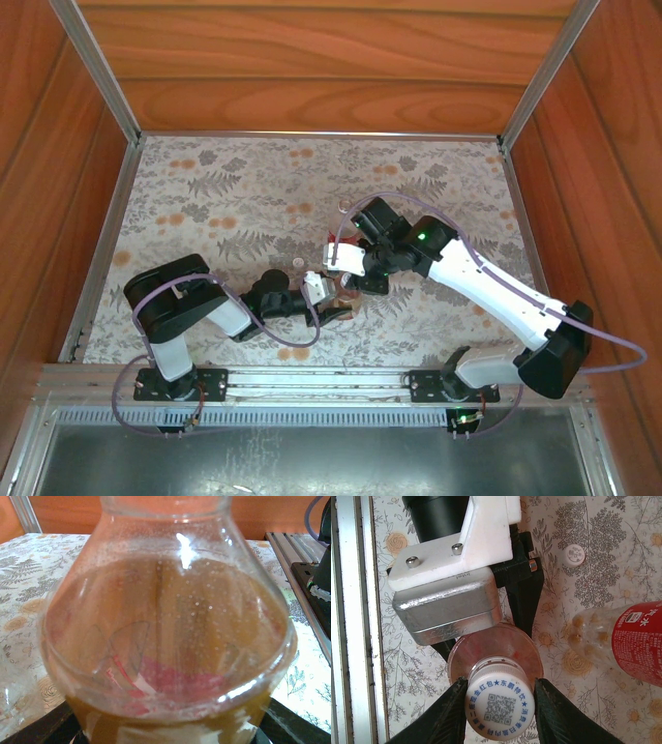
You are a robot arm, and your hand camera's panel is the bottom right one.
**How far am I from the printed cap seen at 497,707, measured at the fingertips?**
1.1 cm

